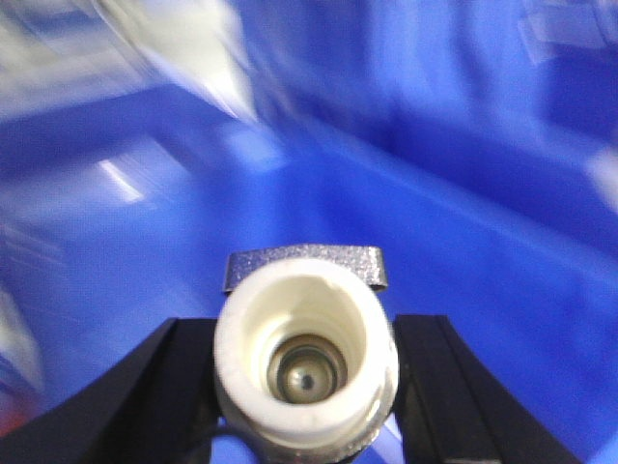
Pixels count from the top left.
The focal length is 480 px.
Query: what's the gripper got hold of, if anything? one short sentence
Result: It's holding a round white piece with a hole in the middle, between its dark fingers.
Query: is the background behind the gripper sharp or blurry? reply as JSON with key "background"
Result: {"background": "blurry"}
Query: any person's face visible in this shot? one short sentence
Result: No, there's no face in view.
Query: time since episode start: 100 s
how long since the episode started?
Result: 100 s
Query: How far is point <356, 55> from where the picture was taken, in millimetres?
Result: 577 mm
